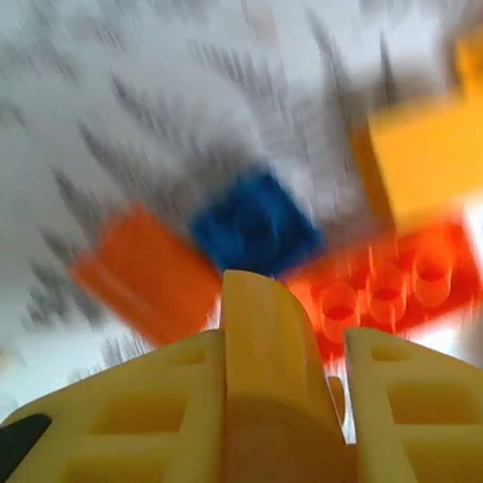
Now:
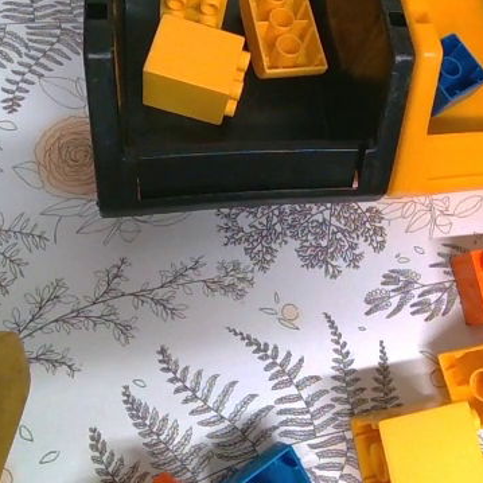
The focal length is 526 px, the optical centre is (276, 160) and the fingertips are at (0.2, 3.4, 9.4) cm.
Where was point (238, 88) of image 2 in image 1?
out of view
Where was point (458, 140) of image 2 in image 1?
out of view
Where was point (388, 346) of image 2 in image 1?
[388, 34]
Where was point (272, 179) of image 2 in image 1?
out of view
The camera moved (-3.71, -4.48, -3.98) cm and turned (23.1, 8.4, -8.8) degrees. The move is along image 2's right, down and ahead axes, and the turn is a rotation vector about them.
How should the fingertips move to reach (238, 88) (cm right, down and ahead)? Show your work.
Match in image 1: out of view, so can't triangulate
Depth by eye ≈ 23.4 cm
Right of the camera = (x − centre x) × depth ÷ focal length = (238 − 276) × 23.4 ÷ 526 = -1.7 cm
Down from the camera = (y − centre y) × depth ÷ focal length = (88 − 160) × 23.4 ÷ 526 = -3.2 cm
Offset = (right, down, depth) − fingertips = (-1.7, -3.2, 23.4) − (0.2, 3.4, 9.4) = (-1.9, -6.6, 14.0) cm
Between the fingers? no
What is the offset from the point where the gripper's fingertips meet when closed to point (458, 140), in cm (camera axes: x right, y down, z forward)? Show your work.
Match in image 1: out of view, so can't triangulate
Depth by eye ≈ 22.7 cm
Right of the camera = (x − centre x) × depth ÷ focal length = (458 − 276) × 22.7 ÷ 526 = 7.9 cm
Down from the camera = (y − centre y) × depth ÷ focal length = (140 − 160) × 22.7 ÷ 526 = -0.9 cm
Offset = (right, down, depth) − fingertips = (7.9, -0.9, 22.7) − (0.2, 3.4, 9.4) = (7.7, -4.3, 13.3) cm
Between the fingers? no
